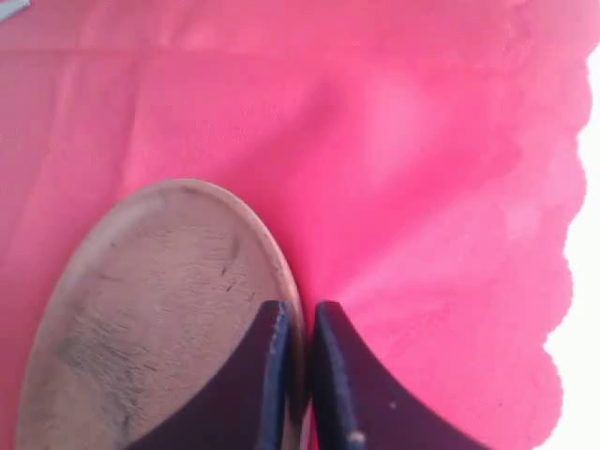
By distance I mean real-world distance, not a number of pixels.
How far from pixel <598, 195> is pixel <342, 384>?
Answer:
Estimated: 0.15 m.
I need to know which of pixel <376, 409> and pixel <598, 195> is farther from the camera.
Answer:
Pixel <598, 195> is deeper.
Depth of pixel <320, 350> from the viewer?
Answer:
It's 0.10 m away.
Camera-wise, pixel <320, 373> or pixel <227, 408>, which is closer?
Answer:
The nearer one is pixel <227, 408>.
